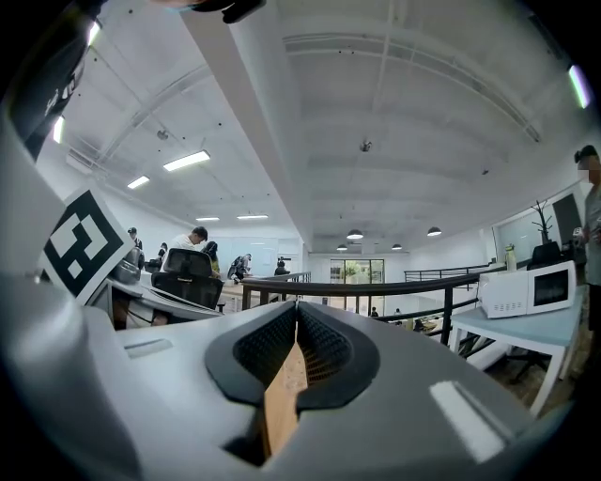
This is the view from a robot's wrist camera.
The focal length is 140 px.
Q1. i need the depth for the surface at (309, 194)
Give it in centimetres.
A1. 460.0 centimetres, roughly.

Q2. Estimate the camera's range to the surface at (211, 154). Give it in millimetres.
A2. Approximately 2909 millimetres.

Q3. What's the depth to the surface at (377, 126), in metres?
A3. Depth: 2.110 metres.

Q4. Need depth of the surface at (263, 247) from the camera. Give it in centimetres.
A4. I'd estimate 556.7 centimetres.

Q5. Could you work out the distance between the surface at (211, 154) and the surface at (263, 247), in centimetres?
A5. ~370.8 centimetres

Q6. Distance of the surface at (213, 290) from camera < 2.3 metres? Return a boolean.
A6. true

